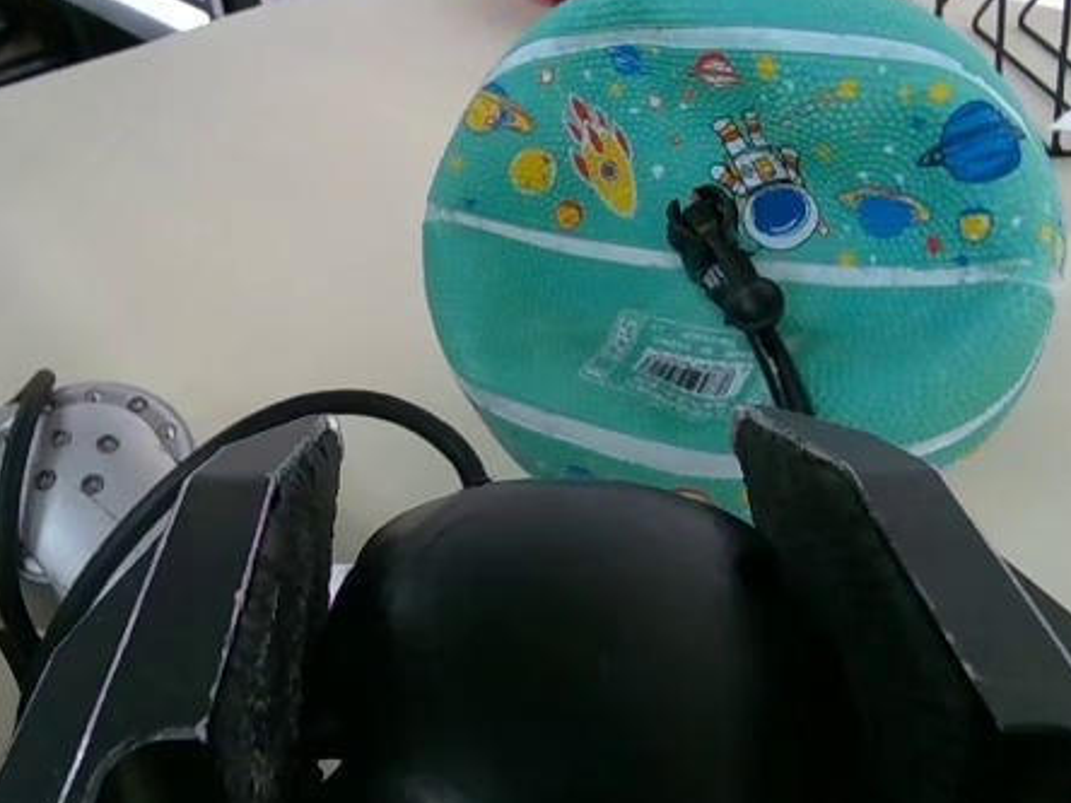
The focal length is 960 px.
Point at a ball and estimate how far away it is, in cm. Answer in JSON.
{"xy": [886, 174], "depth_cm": 24.3}
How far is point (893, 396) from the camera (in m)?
0.24
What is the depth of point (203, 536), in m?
0.07
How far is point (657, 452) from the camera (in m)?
0.26
